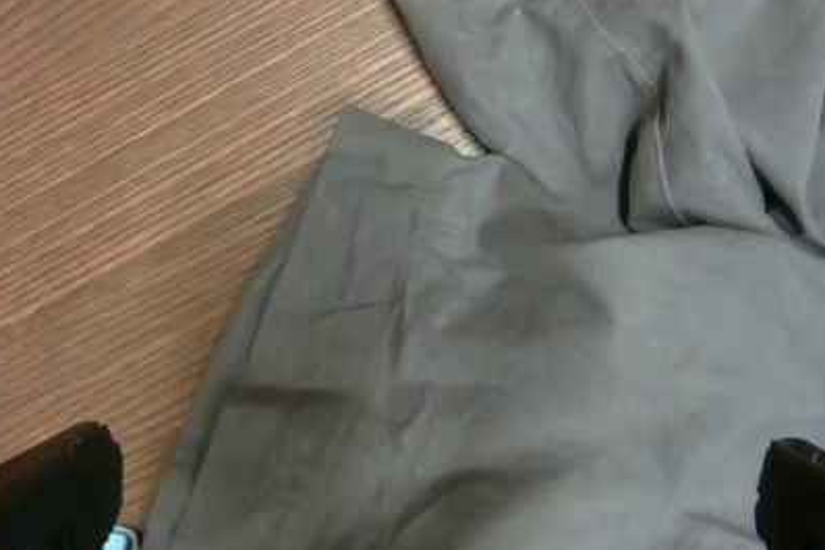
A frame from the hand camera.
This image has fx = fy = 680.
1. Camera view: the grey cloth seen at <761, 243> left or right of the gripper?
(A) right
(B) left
(A)
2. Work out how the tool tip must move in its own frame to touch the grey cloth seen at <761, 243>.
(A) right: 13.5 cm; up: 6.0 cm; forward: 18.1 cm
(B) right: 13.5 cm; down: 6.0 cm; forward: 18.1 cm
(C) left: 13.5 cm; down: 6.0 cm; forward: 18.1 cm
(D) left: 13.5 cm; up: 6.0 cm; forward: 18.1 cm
(B)
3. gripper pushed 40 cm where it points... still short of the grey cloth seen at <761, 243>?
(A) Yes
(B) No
(B)
